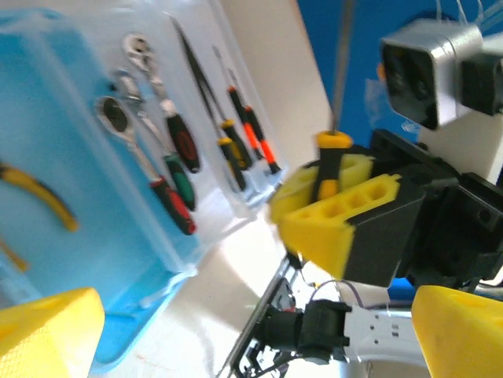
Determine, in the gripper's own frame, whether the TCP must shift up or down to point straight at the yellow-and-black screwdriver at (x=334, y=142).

up

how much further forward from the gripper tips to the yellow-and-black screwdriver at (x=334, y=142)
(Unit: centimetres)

7.8 centimetres

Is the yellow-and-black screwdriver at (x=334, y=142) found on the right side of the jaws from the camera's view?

yes

